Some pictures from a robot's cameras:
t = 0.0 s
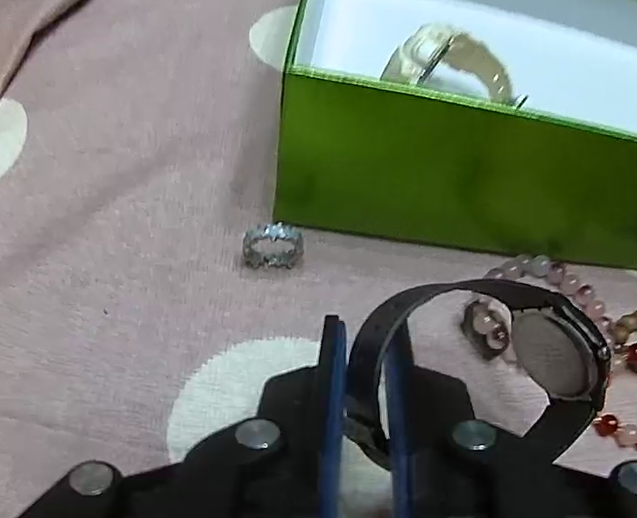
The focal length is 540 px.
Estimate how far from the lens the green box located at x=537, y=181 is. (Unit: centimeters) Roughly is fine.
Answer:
It's roughly 17 centimeters from the lens.
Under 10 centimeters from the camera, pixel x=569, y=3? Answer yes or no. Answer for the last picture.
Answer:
No
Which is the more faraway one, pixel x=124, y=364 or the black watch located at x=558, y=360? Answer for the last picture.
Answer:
Looks like pixel x=124, y=364.
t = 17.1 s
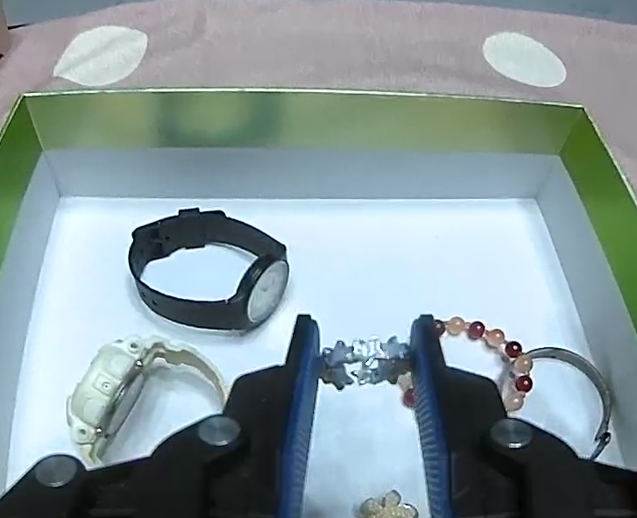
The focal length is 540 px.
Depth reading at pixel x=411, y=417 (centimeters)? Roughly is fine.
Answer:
It's about 22 centimeters away.
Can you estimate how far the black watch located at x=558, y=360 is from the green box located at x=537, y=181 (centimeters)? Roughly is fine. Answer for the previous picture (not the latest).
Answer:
Looks like 7 centimeters.
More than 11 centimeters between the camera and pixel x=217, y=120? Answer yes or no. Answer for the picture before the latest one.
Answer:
Yes
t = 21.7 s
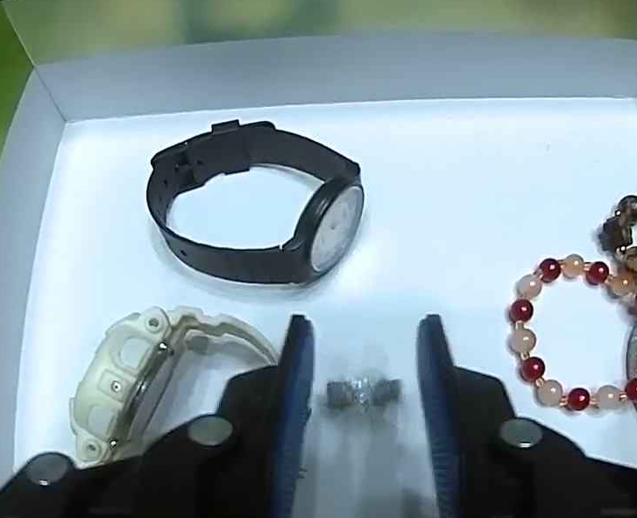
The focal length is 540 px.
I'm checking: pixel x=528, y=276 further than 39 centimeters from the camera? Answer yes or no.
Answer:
No
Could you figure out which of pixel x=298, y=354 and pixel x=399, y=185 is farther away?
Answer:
It's pixel x=399, y=185.
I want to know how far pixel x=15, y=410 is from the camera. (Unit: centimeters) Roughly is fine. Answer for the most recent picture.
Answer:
Maybe 16 centimeters.
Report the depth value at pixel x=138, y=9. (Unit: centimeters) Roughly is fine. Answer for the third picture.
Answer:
It's about 16 centimeters away.
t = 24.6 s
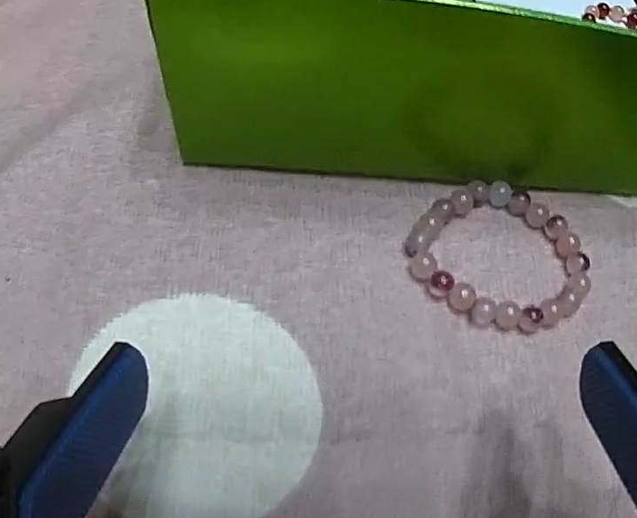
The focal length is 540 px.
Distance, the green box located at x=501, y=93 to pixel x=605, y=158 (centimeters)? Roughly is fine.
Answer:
My estimate is 5 centimeters.
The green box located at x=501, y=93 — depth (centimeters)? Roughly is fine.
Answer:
Its depth is about 14 centimeters.
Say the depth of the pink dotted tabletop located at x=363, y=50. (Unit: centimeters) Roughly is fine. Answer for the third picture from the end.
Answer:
The depth is 37 centimeters.
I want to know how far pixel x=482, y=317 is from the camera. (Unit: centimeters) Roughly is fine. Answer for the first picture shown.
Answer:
The camera is 18 centimeters from pixel x=482, y=317.
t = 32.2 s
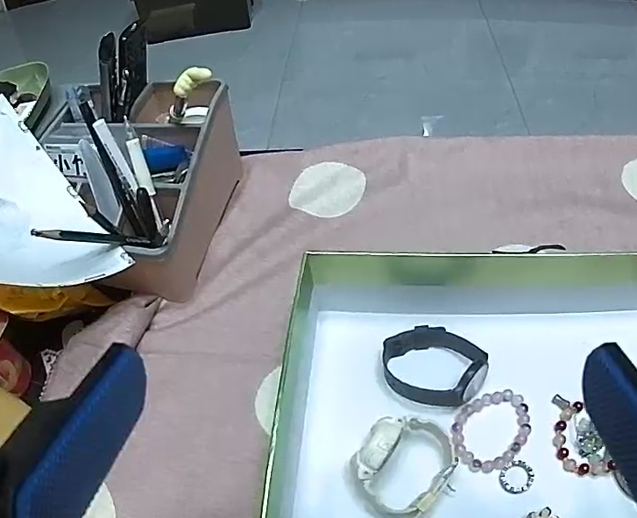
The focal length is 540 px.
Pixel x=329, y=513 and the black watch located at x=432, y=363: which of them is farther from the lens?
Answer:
The black watch located at x=432, y=363 is further away.
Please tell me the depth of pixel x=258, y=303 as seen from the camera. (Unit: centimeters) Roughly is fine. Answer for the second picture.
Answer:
Around 23 centimeters.
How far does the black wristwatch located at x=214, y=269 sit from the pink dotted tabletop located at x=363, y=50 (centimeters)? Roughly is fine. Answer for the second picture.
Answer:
They're about 21 centimeters apart.
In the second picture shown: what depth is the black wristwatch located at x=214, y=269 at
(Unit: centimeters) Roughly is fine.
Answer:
The black wristwatch located at x=214, y=269 sits about 25 centimeters away.
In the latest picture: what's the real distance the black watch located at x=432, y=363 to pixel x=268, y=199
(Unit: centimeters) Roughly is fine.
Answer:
I'd say 22 centimeters.
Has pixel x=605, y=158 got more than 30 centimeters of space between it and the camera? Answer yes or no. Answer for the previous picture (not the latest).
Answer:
No
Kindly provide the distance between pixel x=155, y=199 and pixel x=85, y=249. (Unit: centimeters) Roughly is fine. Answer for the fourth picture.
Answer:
~3 centimeters
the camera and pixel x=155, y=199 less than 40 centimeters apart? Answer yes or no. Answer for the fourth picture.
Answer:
Yes
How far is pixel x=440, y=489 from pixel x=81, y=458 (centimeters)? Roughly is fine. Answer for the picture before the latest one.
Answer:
Looks like 9 centimeters.
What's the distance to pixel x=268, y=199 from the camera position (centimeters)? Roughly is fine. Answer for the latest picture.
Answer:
It's roughly 50 centimeters from the lens.
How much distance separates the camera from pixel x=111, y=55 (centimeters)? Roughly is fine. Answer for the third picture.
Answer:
18 centimeters.
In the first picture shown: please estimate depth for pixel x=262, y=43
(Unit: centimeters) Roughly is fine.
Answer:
27 centimeters or so.
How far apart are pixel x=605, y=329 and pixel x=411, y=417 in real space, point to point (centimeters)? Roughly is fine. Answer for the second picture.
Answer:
My estimate is 10 centimeters.
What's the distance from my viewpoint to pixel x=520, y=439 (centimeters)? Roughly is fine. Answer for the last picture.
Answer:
I'd estimate 33 centimeters.
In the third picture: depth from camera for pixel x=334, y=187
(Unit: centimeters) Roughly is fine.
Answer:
Its depth is about 16 centimeters.
